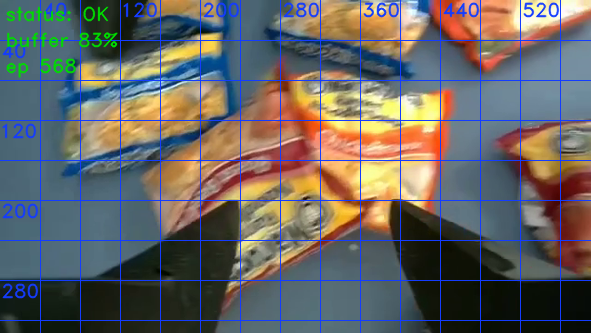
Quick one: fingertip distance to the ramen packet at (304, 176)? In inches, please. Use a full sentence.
Measured at the fingertips, my distance to the ramen packet at (304, 176) is 2.2 in.
